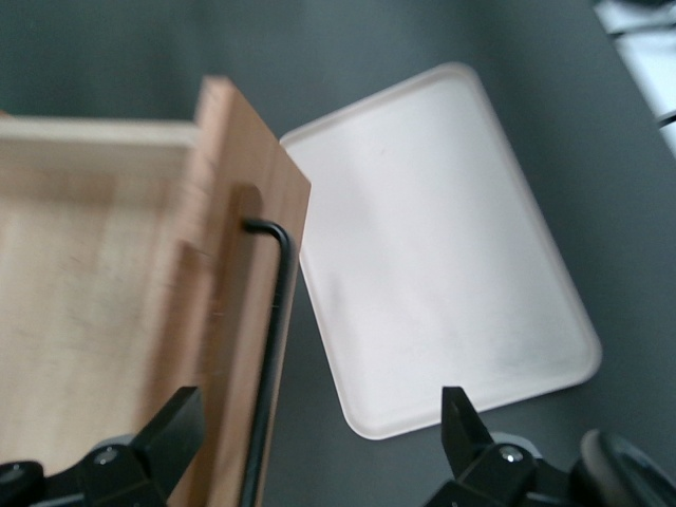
Measure the straight-line distance from the spot at column 231, row 190 to the spot at column 513, row 195. (Unit: mm) Roughly is fine. Format: JSON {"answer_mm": 367}
Range to the spot at column 231, row 190? (Unit: mm) Roughly is fine. Format: JSON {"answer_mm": 184}
Is the spot at column 242, row 41 more distant from the camera than 400 mm? Format: JSON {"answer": true}
300 mm: is the spot at column 513, row 195 farther than that from the camera? Format: JSON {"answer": true}
